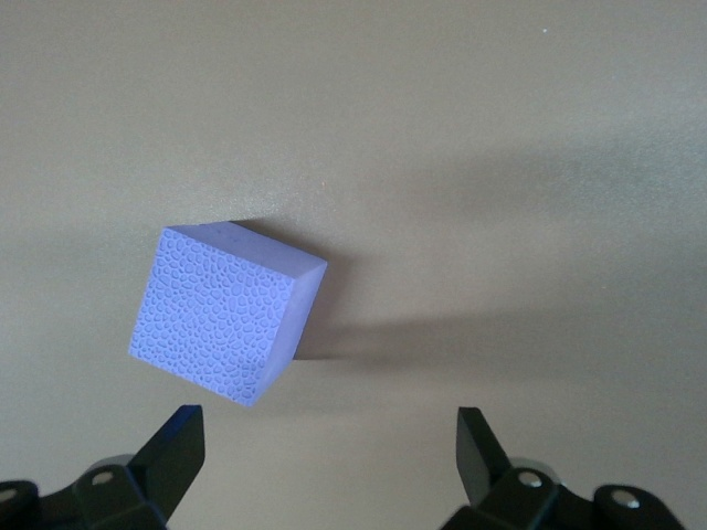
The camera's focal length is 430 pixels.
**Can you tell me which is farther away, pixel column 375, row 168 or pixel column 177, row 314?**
Given pixel column 375, row 168 and pixel column 177, row 314, the farther one from the lens is pixel column 375, row 168.

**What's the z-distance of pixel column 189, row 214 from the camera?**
The distance from the camera to pixel column 189, row 214 comes out to 23.2cm.

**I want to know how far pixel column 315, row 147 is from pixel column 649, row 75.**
The distance separating pixel column 315, row 147 and pixel column 649, row 75 is roughly 15.8cm.

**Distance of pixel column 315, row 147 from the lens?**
The distance from the camera to pixel column 315, row 147 is 21.8cm.

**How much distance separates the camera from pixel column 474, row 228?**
The camera depth at pixel column 474, row 228 is 21.3cm.

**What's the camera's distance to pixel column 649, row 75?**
The depth of pixel column 649, row 75 is 19.3cm.

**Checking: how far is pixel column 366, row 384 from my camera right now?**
Relative to the camera, pixel column 366, row 384 sits at a depth of 23.3cm.

